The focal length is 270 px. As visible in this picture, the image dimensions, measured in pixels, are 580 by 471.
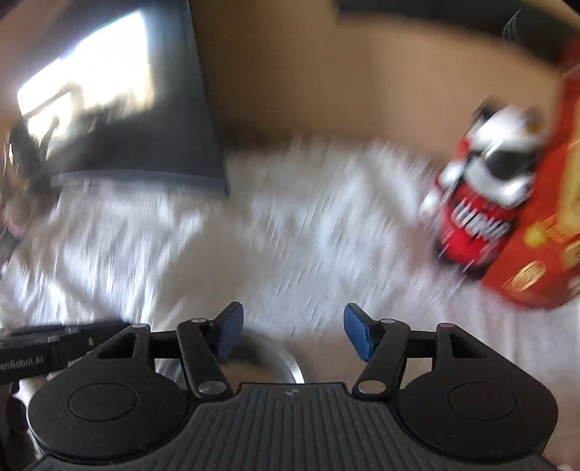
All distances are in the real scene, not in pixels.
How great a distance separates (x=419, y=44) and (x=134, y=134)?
17.06 inches

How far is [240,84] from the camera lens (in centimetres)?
37.6

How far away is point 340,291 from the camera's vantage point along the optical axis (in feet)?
1.149

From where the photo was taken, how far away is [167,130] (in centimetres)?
33.1

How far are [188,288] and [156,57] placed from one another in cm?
32.0

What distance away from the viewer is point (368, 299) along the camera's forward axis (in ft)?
1.106

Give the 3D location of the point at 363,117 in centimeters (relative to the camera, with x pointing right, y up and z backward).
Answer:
(10.0, 17.8, -34.9)

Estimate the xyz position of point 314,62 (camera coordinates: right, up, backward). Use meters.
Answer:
(0.029, 0.246, -0.311)

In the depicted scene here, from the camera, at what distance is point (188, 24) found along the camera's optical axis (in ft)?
0.688

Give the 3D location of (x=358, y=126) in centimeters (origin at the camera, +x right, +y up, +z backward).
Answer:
(9.6, 16.9, -36.2)

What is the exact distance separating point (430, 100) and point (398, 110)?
0.049 metres

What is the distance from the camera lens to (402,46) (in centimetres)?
24.7

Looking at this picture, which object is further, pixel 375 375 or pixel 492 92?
pixel 492 92

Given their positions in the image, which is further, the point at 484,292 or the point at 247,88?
the point at 247,88

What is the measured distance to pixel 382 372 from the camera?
0.062 meters

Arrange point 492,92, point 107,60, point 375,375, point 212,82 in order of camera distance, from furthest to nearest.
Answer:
point 212,82, point 107,60, point 492,92, point 375,375

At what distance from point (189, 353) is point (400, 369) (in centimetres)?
6.0

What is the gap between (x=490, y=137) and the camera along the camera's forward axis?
18.8cm

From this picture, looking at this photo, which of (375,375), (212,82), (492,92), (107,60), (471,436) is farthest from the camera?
(212,82)

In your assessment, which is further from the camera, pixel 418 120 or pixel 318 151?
pixel 318 151

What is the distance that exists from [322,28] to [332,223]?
27.7cm

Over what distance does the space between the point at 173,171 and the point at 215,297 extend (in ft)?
0.678

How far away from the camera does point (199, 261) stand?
37.4cm
